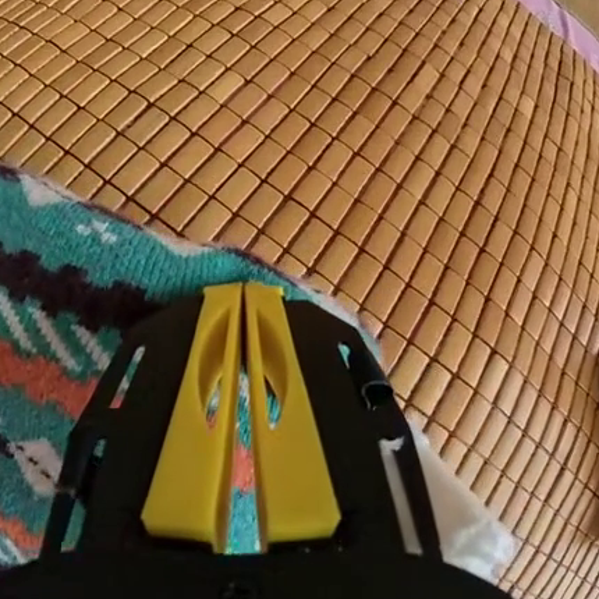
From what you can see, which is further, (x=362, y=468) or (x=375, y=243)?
(x=375, y=243)

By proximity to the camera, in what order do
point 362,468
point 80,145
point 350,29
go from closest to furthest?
point 362,468, point 80,145, point 350,29

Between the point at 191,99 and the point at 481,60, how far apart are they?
39.9cm

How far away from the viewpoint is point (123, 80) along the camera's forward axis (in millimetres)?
312

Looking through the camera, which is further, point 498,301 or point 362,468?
point 498,301

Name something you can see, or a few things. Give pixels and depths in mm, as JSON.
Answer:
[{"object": "mat", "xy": [351, 64], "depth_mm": 387}]

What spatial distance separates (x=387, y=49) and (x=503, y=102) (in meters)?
0.17

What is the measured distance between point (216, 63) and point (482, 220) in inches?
12.44

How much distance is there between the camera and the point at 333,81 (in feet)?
1.22

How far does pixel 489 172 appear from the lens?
1.344 feet

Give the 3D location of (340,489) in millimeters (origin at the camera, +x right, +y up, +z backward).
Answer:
(8, -34, -65)

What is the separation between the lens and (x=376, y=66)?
0.40m

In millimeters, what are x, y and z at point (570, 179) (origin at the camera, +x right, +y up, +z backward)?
(369, 155, -445)

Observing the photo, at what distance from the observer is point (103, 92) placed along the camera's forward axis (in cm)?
30.3

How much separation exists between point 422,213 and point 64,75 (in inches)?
14.89

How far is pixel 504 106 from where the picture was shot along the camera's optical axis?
1.444ft

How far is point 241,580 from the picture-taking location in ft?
0.15

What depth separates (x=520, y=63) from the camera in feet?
1.57
